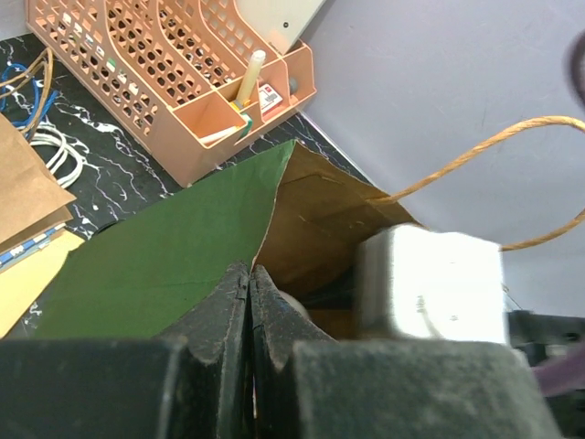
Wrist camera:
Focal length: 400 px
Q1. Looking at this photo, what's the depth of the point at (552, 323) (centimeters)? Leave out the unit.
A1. 19.7

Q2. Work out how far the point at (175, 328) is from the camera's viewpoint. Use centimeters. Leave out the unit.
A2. 8.4

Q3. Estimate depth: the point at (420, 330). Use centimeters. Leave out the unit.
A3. 13.0

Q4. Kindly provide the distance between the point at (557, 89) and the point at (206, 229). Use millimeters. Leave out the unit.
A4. 579

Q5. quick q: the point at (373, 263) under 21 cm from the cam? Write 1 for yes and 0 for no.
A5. 1

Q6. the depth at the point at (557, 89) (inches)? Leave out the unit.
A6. 22.1

